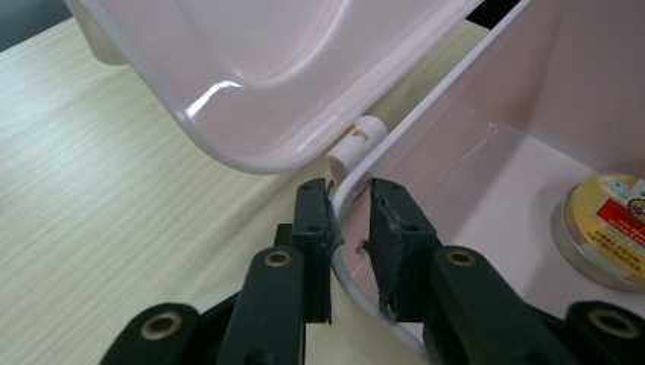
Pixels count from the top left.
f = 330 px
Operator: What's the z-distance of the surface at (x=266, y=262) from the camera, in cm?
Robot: 6.9 centimetres
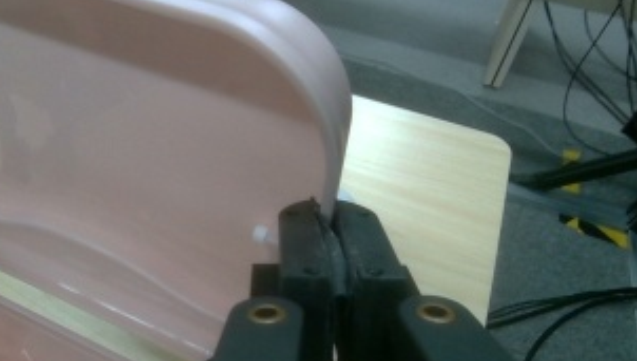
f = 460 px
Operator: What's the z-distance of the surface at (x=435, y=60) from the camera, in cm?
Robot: 166.5 centimetres
